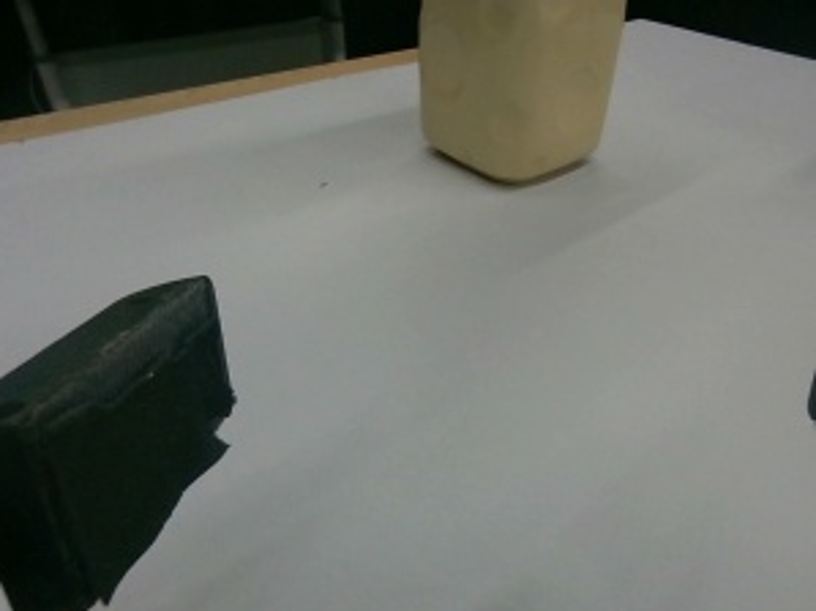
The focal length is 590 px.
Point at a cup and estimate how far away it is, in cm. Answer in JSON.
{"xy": [519, 77], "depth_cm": 26.5}
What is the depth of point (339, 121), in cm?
36.8
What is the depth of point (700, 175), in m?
0.332
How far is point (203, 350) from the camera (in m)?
0.082
